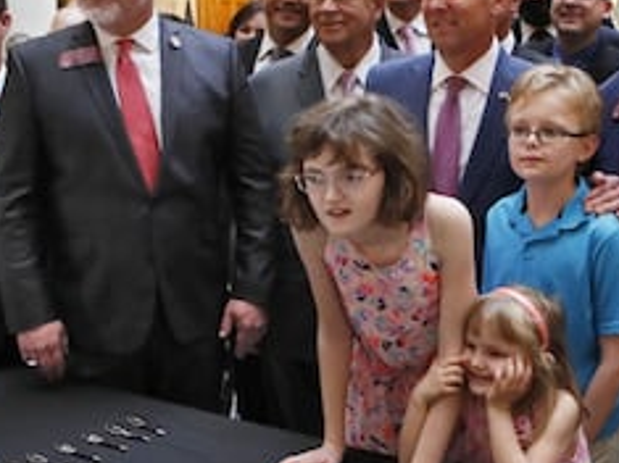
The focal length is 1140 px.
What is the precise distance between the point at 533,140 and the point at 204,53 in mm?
1103

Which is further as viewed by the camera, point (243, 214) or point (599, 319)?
point (243, 214)

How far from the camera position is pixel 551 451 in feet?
6.23

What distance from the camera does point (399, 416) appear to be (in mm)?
2260

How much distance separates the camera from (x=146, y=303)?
2.89 meters

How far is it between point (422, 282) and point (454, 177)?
2.19 ft

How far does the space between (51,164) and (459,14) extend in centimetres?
106

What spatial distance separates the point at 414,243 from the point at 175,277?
98cm

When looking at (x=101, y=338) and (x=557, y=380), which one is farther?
(x=101, y=338)

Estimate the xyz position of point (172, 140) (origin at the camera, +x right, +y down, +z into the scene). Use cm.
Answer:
(-33, -22, 293)

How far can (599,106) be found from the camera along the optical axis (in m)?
2.28

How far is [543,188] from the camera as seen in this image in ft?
7.64

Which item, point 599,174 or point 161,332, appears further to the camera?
point 161,332

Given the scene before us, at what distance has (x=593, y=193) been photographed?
2.32 metres

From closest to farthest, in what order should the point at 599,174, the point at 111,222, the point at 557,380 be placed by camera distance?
the point at 557,380 → the point at 599,174 → the point at 111,222

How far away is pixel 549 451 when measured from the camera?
1.90m

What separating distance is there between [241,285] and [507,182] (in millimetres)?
776

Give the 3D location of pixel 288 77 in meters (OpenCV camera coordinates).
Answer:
(-0.05, -0.44, 3.37)

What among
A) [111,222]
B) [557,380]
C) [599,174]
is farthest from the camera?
[111,222]

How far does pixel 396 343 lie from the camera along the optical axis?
7.10ft

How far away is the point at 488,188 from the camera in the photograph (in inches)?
104

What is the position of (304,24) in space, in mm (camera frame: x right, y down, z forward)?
(-10, -717, 4066)

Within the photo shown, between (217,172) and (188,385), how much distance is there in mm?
559
